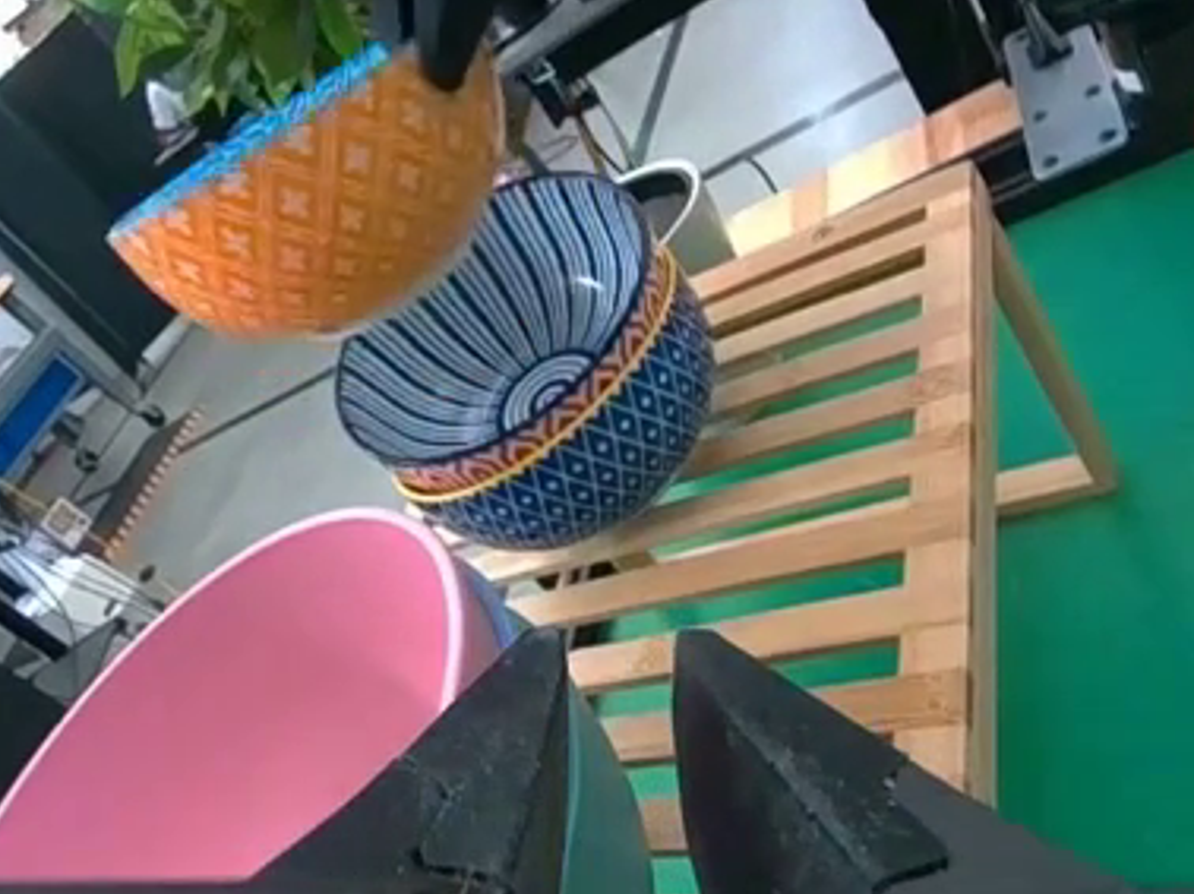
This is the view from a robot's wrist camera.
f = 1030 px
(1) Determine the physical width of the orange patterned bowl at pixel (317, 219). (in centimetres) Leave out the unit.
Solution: 5.6
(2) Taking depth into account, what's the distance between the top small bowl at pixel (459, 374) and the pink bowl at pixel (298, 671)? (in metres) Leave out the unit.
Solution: 0.145
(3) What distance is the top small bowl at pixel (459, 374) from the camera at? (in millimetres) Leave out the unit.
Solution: 371
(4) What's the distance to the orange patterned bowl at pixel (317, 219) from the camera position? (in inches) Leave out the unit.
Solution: 9.7
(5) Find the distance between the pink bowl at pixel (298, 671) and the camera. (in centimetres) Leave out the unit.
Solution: 26.1
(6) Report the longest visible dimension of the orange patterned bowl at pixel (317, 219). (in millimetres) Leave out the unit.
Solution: 102
